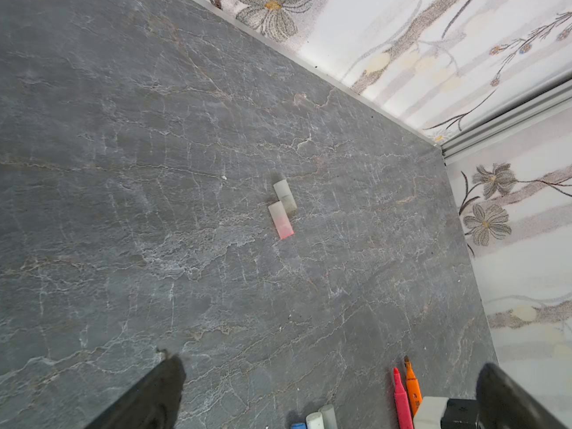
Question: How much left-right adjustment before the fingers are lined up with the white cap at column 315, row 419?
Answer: left 1.0 centimetres

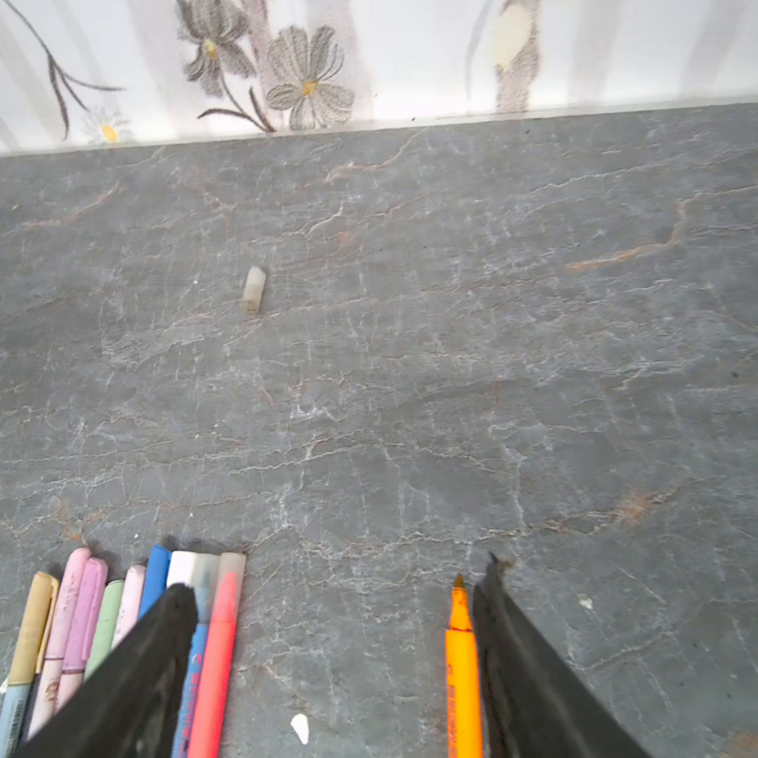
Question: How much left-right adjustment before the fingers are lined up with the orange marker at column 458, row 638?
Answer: right 6.8 centimetres

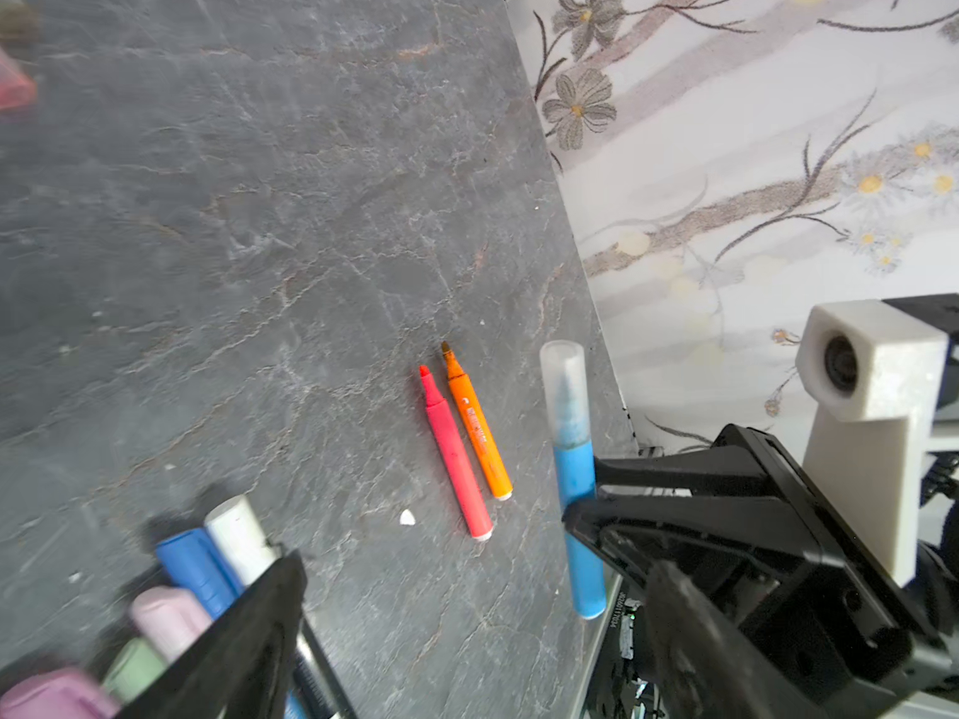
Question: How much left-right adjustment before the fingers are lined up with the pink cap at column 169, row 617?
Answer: left 10.7 centimetres

